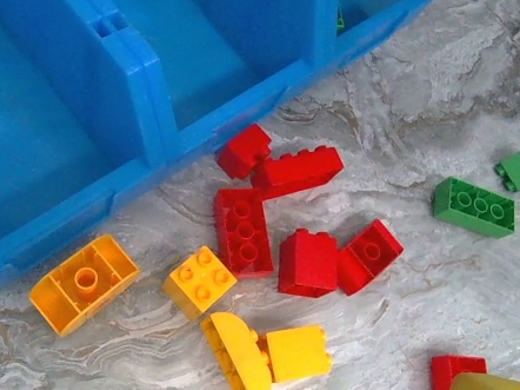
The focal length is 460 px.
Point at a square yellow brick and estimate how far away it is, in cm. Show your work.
Location: (202, 279)
Edges: (181, 264), (215, 301)
Span in pixels = sqrt((215 - 181)^2 + (301 - 264)^2) = 50 px
True span ≈ 3.1 cm
Depth = focal length * true span / span in pixels = 460 * 3.1 / 50 = 28.5 cm
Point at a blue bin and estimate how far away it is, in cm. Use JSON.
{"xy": [17, 88], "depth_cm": 34.4}
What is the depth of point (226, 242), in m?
0.32
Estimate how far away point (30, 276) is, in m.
0.31
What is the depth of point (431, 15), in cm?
48.2
